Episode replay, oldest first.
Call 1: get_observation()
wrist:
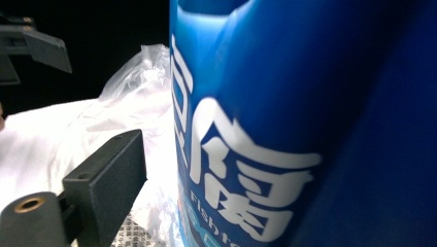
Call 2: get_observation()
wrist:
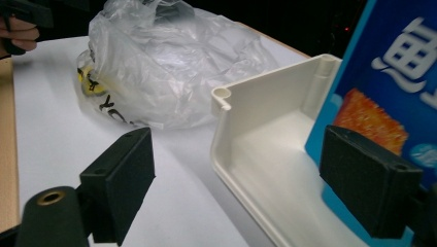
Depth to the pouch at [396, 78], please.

15.9 cm

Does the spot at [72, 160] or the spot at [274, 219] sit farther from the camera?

the spot at [72, 160]

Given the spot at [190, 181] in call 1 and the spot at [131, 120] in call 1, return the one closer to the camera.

the spot at [190, 181] in call 1

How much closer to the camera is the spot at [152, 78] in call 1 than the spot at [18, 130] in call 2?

7.1 cm

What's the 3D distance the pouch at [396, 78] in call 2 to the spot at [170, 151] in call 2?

21.9 cm

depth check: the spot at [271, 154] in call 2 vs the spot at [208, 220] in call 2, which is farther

the spot at [271, 154] in call 2

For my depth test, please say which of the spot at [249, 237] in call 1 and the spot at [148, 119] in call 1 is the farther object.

the spot at [148, 119] in call 1

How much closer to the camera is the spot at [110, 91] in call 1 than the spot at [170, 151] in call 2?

7.3 cm

